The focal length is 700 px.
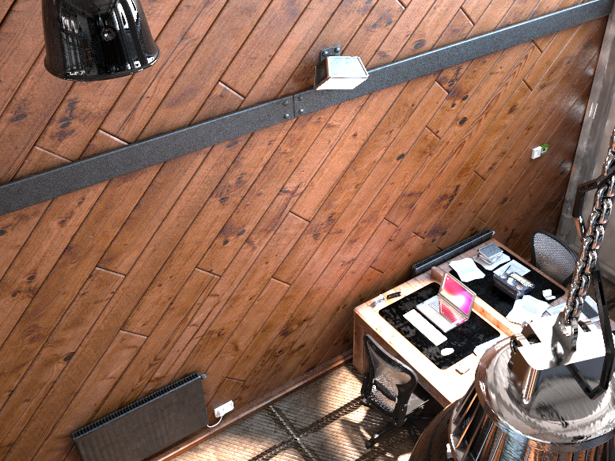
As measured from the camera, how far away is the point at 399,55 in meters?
5.10

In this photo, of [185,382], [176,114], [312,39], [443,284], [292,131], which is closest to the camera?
[176,114]

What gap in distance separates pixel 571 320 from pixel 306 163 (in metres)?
4.30

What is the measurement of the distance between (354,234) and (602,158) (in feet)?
9.75

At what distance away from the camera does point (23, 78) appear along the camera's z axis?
3716mm

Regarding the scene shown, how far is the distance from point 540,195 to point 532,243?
2.82 feet

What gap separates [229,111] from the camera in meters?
4.52

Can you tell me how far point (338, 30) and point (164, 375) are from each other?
284 centimetres

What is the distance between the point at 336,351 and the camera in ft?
21.4

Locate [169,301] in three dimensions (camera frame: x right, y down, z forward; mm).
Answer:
(-976, 508, 5041)

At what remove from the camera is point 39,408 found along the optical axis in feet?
16.0

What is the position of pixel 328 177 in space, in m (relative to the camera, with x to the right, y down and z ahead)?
(0.16, -0.40, 5.31)

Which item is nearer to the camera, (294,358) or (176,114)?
(176,114)

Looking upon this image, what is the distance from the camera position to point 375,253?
611 cm

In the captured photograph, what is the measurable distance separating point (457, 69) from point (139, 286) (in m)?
2.93

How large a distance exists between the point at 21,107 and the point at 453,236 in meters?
4.14

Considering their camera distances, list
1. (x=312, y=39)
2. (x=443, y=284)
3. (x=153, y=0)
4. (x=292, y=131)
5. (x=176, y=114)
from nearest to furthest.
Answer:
(x=153, y=0), (x=176, y=114), (x=312, y=39), (x=292, y=131), (x=443, y=284)

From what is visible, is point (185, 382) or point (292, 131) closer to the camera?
point (292, 131)

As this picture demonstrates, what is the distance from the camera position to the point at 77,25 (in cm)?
261

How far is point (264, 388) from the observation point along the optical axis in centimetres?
618

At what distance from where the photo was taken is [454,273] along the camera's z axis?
645cm

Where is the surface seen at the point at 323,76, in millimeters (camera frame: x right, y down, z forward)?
(104, -999, 4575)
